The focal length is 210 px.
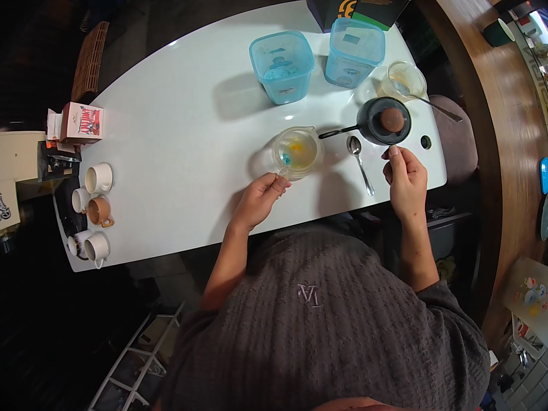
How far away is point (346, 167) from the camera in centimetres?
43.9

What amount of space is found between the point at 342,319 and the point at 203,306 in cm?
29.5

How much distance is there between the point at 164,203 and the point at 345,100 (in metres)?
0.513

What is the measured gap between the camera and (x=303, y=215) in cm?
45.8

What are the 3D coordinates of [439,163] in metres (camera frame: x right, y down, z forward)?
(0.418, -0.112, 0.407)

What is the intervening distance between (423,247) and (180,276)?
1818 mm

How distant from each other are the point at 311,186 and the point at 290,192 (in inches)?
1.81

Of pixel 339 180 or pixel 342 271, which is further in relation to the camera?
pixel 339 180

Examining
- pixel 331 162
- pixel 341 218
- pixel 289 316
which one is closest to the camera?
pixel 289 316

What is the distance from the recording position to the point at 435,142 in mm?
401

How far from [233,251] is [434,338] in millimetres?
337

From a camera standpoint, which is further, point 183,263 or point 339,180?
point 183,263

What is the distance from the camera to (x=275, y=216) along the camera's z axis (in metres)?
0.457

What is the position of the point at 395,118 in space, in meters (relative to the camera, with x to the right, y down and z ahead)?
(0.162, -0.120, 0.235)

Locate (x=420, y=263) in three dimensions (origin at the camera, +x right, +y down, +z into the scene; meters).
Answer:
(0.242, 0.096, 0.280)

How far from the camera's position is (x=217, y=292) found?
0.369 meters

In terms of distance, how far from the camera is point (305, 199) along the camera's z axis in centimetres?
45.3

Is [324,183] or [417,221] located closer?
[417,221]

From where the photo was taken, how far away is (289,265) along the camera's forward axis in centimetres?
29.7

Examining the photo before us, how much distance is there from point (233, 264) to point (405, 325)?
29.9 cm

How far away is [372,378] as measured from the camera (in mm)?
117

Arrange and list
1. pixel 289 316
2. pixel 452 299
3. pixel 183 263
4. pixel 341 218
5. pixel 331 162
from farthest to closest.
pixel 183 263 > pixel 341 218 > pixel 331 162 > pixel 452 299 > pixel 289 316

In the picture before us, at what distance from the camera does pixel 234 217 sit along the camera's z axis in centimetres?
37.7
